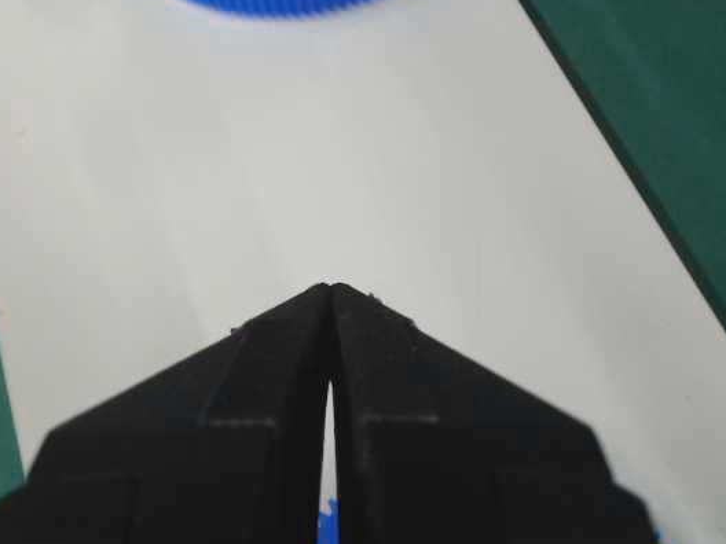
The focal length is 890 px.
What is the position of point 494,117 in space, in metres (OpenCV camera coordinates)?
(0.049, -0.058, 0.337)

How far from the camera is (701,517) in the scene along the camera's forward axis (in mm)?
263

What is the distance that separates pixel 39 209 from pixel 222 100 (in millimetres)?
84

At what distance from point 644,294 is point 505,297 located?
0.04m

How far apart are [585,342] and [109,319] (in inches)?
6.57

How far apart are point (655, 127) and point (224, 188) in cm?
17.3

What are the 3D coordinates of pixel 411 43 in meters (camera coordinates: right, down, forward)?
(0.019, -0.091, 0.356)

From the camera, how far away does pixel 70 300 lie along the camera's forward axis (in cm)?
32.8

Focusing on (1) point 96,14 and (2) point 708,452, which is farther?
(1) point 96,14

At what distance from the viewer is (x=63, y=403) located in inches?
12.19

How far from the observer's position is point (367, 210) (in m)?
0.33

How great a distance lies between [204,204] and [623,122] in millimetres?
172

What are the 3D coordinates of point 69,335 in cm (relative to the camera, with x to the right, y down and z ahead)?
(-10.6, 2.3, 32.1)

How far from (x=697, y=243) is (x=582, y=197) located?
0.173 feet

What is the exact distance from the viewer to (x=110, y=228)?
13.32 inches

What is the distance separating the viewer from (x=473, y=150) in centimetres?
33.1

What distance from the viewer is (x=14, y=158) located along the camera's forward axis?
1.181 ft

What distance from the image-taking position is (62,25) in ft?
1.27

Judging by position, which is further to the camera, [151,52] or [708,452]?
[151,52]

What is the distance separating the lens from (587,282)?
0.30 meters

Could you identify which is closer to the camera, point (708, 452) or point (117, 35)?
point (708, 452)
